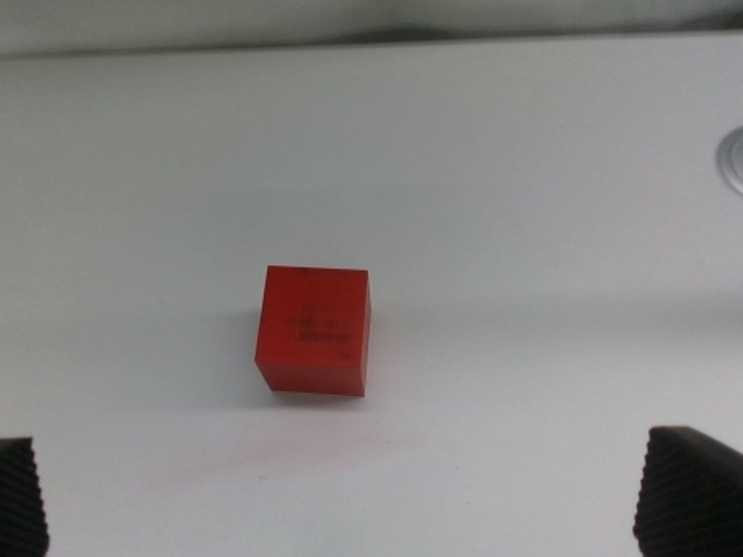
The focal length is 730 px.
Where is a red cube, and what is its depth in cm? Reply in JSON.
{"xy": [312, 329], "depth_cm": 34.8}
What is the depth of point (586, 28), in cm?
50.1
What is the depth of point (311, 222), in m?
0.438
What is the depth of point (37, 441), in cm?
39.3
